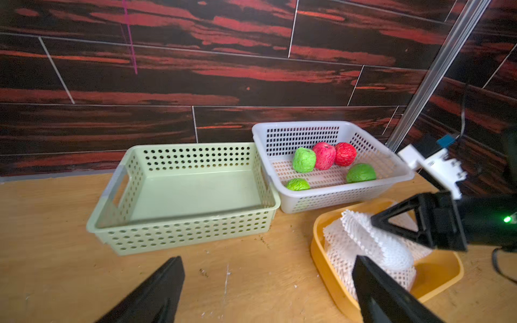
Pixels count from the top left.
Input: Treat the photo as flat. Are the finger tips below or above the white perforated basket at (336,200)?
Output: below
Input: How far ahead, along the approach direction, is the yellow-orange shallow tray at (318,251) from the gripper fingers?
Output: 146 millimetres
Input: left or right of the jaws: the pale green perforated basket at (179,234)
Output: left
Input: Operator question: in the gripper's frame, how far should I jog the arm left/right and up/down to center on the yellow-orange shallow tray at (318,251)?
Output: 89 millimetres right; 172 millimetres down
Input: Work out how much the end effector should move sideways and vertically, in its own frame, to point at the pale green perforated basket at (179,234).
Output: 142 millimetres left; 147 millimetres down
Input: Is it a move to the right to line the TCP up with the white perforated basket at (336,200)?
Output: yes
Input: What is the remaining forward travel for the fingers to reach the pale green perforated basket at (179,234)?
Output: 156 millimetres
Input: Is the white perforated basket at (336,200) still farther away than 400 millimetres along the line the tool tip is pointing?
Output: no
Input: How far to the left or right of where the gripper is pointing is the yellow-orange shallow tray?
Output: 89 millimetres right
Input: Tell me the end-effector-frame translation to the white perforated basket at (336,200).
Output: 165 millimetres right; 173 millimetres down; 276 millimetres forward
